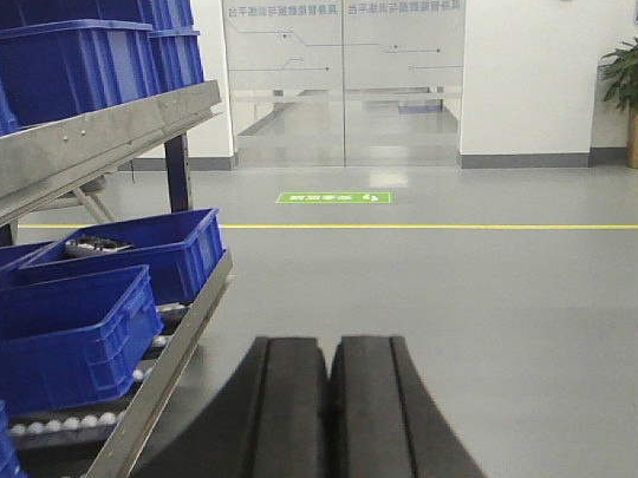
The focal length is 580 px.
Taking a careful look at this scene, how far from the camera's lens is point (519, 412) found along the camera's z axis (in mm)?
1597

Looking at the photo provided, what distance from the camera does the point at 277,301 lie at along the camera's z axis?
228.1 centimetres

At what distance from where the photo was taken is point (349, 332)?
2064mm

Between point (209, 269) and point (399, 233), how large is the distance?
59.76 inches

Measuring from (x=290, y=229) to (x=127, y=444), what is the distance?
6.881 feet

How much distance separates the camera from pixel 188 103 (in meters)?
1.413

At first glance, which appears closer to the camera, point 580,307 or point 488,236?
point 580,307

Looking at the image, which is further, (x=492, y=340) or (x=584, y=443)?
(x=492, y=340)

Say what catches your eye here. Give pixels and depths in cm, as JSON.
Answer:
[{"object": "sloping metal roller rack", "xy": [83, 144], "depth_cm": 89.5}]

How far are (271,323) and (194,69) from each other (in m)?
0.955

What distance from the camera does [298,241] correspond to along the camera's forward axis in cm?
293.4

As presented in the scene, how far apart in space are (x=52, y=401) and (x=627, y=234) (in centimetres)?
267.2

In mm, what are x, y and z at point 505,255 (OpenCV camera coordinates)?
(847, 75, 2662)

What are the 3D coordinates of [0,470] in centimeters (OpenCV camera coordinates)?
(-45.5, 33.1, 86.0)

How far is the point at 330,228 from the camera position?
310.2cm

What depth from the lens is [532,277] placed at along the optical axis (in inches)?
95.24

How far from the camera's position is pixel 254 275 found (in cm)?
253.6

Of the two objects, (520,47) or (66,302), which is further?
(520,47)
